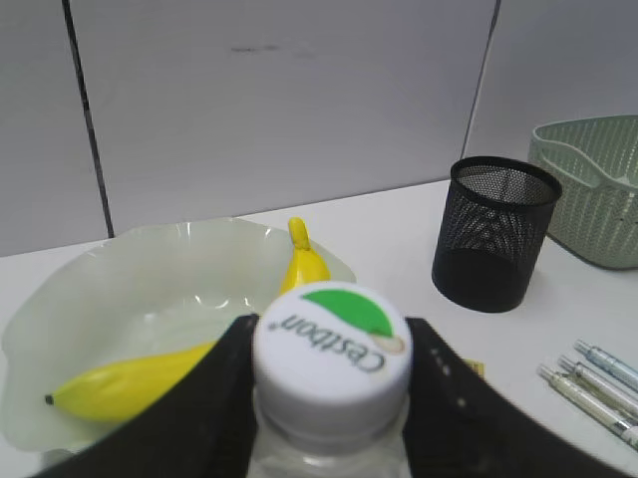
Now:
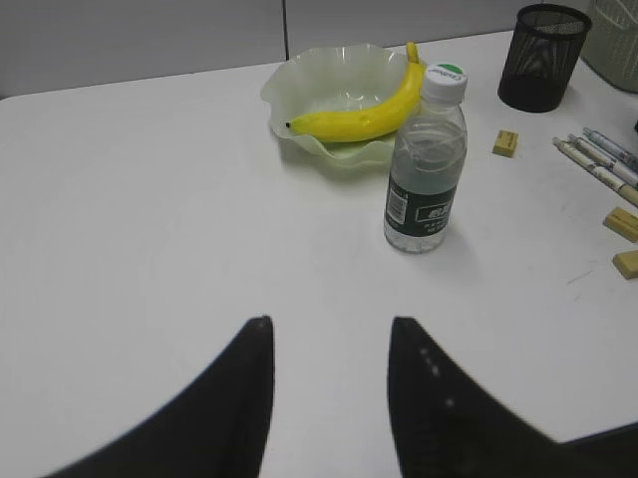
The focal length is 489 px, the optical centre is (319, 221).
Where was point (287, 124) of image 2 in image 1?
[48, 399]
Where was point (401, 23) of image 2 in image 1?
[284, 179]
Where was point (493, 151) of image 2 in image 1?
hidden
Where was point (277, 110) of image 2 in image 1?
[40, 361]
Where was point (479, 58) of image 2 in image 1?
[396, 224]
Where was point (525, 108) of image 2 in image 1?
[475, 305]
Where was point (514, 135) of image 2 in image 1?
[479, 368]
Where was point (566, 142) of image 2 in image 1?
[563, 376]
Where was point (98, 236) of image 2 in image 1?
out of view
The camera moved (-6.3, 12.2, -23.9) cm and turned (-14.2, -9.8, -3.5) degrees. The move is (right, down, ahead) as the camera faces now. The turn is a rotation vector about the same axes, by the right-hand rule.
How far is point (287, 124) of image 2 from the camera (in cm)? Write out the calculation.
Match in image 1: (48, 399)
Lens distortion: small
Corrected for the turn = (48, 399) rotated by (14.2, 9.8, 3.5) degrees = (154, 251)
Shift in x = 154 - 287 = -133 px
Pixels from centre = 154 - 319 = -165 px
Depth = (focal length · move right - pixels from centre · move ahead) / shift = (489 · (-6.3) - (-165) · (-23.9)) / (-133) = (-3080.7 - 3943.5) / (-133) = -7024.2 / (-133) = 52.8 cm
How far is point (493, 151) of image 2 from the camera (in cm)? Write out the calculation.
Match in image 1: hidden, so can't triangulate
Estimated depth ≈ 55.6 cm
